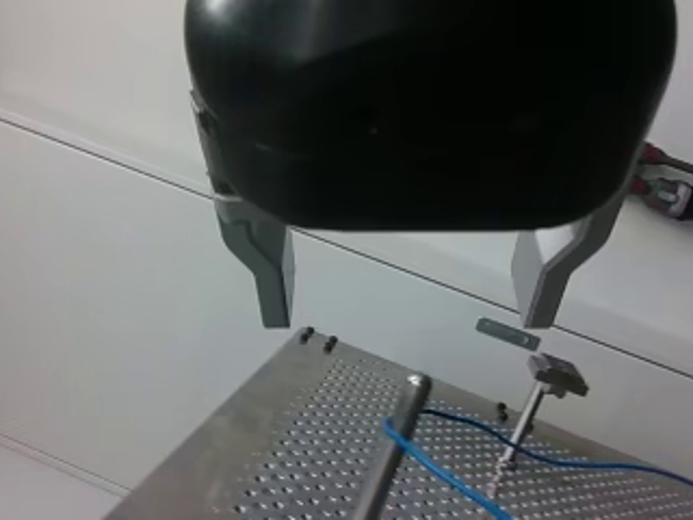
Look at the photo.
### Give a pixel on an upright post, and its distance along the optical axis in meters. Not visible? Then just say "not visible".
(386, 464), 0.3m

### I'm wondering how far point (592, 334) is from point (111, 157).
1.0m.

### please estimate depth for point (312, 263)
1.2m.

